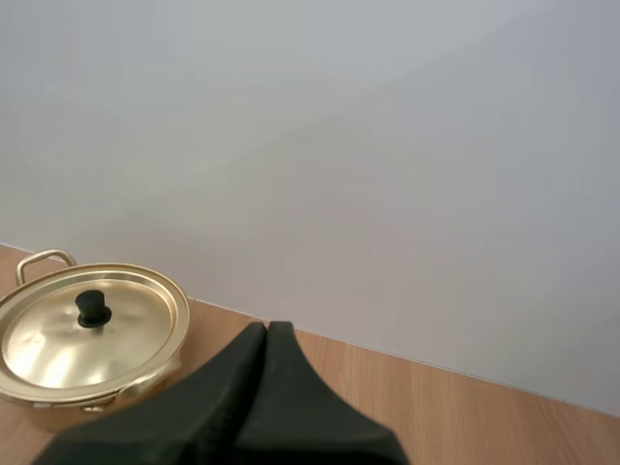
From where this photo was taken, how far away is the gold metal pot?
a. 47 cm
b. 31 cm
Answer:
b
